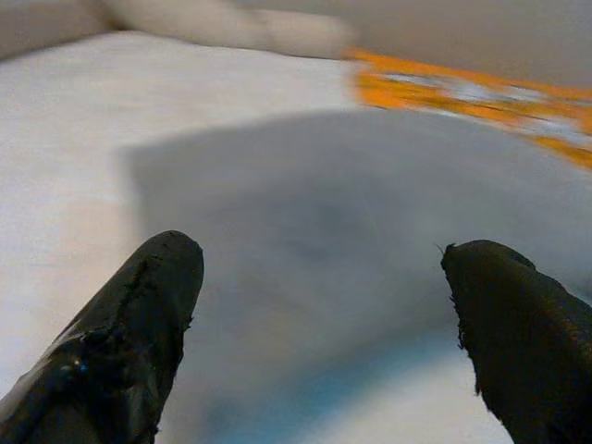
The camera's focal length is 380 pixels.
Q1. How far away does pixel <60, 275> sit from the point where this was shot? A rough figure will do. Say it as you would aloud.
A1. thirty-three centimetres

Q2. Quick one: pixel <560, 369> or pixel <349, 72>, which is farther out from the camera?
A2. pixel <349, 72>

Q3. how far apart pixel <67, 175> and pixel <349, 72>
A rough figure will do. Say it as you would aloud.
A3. seventy-three centimetres

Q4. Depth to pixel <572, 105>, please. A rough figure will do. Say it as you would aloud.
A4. ninety-eight centimetres

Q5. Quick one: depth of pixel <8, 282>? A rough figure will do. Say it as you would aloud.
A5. thirty-two centimetres

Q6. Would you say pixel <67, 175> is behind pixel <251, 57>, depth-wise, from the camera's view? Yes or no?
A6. no

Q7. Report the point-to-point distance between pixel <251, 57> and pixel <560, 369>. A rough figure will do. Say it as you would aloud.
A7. one hundred two centimetres

